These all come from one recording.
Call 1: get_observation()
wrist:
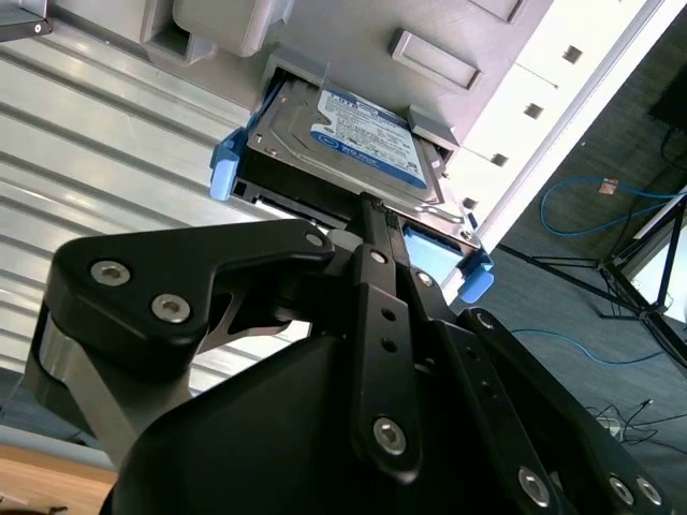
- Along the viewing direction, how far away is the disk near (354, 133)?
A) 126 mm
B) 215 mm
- B
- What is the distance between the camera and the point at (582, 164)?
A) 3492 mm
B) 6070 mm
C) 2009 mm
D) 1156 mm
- D
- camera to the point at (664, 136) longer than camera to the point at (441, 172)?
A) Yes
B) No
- A
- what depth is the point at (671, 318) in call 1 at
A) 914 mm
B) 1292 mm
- B
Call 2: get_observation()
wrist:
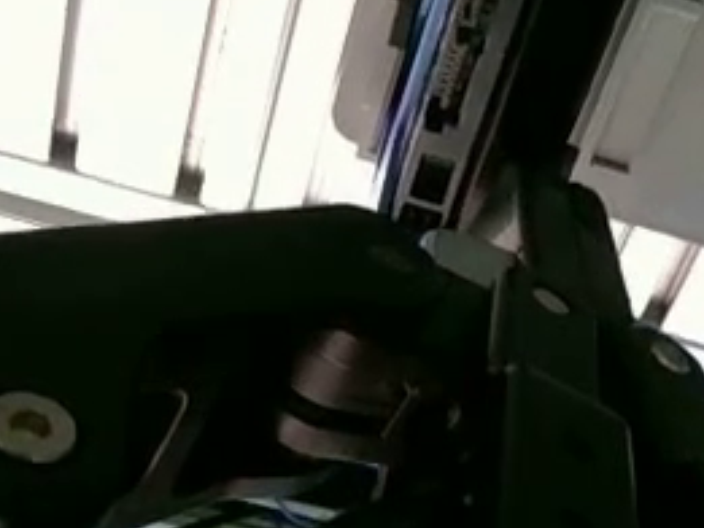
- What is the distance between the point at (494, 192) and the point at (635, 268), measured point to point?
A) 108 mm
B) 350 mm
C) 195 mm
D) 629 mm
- C
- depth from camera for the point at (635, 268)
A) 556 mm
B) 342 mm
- B
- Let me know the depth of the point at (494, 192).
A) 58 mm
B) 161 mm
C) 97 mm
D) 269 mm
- B
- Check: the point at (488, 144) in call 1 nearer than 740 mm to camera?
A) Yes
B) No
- A
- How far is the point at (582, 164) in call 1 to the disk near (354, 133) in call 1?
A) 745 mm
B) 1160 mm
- B
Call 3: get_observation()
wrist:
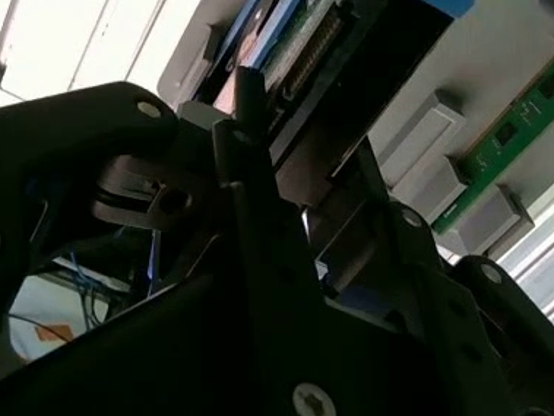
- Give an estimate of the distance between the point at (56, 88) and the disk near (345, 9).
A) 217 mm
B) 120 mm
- A
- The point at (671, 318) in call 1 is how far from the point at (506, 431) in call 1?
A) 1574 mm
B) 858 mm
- A
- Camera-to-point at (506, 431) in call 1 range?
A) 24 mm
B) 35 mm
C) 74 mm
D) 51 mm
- C
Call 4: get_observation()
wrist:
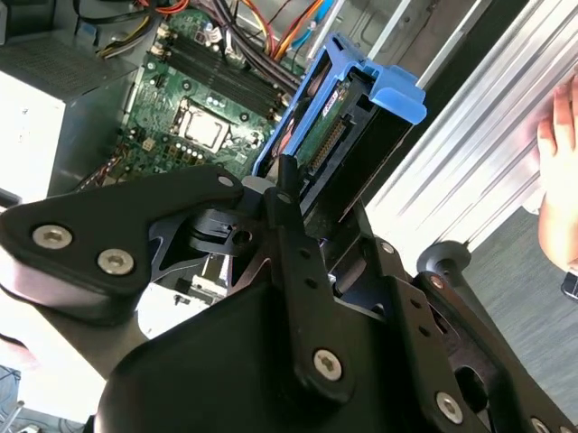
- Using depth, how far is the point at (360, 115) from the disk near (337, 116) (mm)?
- 10 mm
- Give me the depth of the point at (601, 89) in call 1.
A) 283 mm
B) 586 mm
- A
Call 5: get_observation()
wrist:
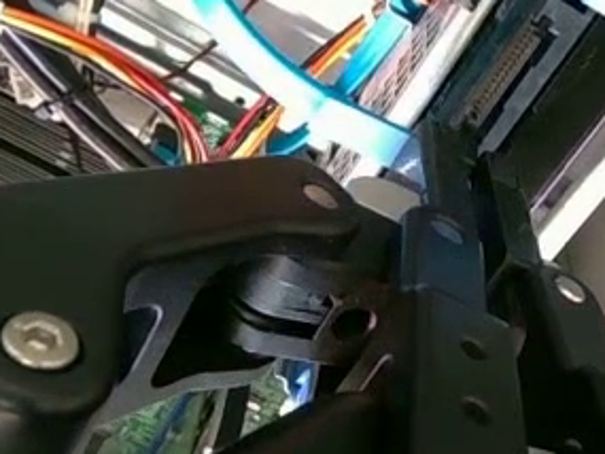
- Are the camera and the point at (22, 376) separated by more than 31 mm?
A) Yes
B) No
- A
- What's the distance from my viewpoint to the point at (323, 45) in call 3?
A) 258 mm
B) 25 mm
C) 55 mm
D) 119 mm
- D
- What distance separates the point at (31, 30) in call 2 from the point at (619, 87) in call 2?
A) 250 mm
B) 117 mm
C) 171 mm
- C
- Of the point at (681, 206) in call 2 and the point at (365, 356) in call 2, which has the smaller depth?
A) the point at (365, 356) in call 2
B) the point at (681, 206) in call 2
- A
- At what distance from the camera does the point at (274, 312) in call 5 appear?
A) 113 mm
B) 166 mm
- A
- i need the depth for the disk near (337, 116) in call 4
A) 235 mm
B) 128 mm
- B
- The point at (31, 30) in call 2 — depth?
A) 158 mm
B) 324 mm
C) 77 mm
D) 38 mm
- B
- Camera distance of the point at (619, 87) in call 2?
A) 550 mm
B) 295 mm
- B
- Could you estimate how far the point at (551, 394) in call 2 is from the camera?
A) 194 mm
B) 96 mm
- B
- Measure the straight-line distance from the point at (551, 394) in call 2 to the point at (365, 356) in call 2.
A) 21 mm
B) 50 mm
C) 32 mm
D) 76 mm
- A
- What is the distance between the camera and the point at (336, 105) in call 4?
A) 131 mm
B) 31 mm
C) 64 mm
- A
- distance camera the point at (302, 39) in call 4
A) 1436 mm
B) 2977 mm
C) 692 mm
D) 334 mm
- D
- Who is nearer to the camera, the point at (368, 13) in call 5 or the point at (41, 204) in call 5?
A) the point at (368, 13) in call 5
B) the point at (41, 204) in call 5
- B
